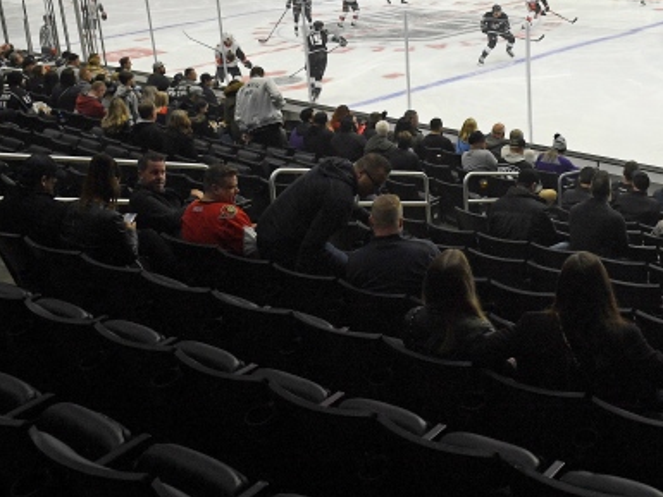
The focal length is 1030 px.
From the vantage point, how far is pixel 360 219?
25.9ft

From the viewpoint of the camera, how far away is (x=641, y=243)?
25.6 ft

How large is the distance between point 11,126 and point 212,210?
5.16 metres

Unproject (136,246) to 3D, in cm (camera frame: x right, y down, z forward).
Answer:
(-100, -1, 542)

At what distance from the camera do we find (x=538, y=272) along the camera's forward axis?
618 centimetres

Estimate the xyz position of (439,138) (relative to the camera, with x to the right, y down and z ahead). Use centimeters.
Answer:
(126, -128, 1191)

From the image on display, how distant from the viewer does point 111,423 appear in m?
3.56

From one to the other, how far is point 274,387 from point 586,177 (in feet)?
20.2

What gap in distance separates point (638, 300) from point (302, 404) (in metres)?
3.08

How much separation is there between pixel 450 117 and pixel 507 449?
12634 millimetres

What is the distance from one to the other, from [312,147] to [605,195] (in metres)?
5.08

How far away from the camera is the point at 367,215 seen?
848 cm

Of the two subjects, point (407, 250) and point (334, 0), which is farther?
point (334, 0)

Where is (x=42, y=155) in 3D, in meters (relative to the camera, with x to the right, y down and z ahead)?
(-1.61, -0.52, 5.91)

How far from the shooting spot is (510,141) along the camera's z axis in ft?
37.1

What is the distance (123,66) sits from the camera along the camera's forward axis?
13.9 m

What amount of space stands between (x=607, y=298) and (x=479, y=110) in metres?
12.5

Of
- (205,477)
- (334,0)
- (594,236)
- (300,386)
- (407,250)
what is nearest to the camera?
(205,477)

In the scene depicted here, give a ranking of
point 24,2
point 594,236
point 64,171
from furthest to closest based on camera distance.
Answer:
point 24,2 > point 64,171 > point 594,236

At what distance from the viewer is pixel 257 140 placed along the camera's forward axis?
1272cm

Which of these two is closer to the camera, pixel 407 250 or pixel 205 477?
pixel 205 477

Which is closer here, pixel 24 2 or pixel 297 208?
pixel 297 208

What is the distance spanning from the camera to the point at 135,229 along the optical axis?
18.3 ft
